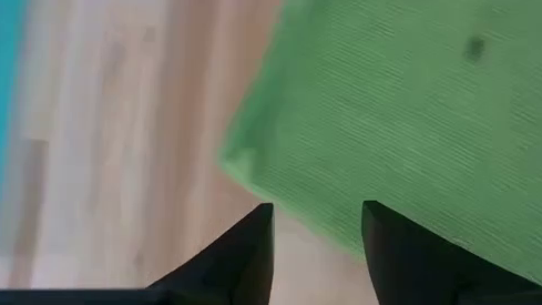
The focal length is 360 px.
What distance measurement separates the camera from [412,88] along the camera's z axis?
0.147 m

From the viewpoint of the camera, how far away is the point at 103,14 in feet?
0.789

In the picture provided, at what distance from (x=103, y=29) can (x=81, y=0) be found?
0.035 metres

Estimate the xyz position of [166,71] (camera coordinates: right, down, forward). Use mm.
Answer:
(-61, -47, 211)

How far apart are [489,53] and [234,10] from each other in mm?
124

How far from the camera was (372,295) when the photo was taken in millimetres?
149

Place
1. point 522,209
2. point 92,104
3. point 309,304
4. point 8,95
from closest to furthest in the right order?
point 522,209 → point 309,304 → point 92,104 → point 8,95

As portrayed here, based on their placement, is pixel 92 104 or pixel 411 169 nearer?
pixel 411 169

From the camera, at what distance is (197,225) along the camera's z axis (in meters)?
0.193

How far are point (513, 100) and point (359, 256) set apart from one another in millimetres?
86

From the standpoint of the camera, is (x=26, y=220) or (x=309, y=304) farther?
(x=26, y=220)

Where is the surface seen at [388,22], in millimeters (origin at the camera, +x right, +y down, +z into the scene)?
(51, -56, 153)

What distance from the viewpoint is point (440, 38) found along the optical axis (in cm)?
14.3

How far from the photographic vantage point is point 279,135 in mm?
174

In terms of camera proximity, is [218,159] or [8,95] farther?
[8,95]

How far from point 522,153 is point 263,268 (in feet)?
0.350

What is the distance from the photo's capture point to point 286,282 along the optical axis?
0.549ft

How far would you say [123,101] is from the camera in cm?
22.6

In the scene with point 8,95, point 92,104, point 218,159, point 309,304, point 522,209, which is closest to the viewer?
point 522,209

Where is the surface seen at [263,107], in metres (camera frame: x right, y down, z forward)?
(-0.004, -0.022, 0.178)

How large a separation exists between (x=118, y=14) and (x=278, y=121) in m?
0.140

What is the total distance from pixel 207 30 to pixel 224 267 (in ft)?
0.533

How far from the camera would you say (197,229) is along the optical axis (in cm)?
19.3
